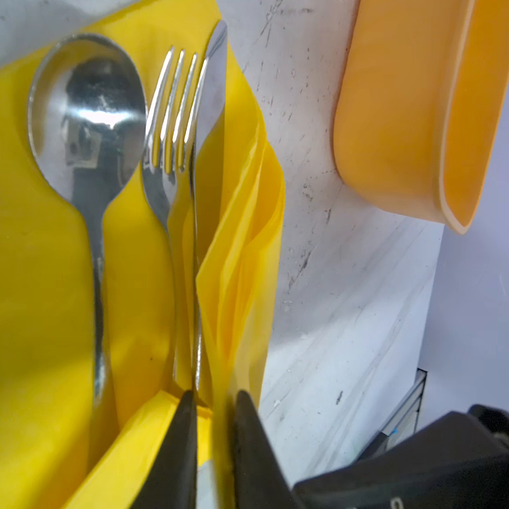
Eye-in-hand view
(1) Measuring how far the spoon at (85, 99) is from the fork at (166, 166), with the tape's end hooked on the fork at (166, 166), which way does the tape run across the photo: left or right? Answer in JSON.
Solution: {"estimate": "left"}
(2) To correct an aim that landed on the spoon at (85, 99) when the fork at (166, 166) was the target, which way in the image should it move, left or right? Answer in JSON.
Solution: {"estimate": "right"}
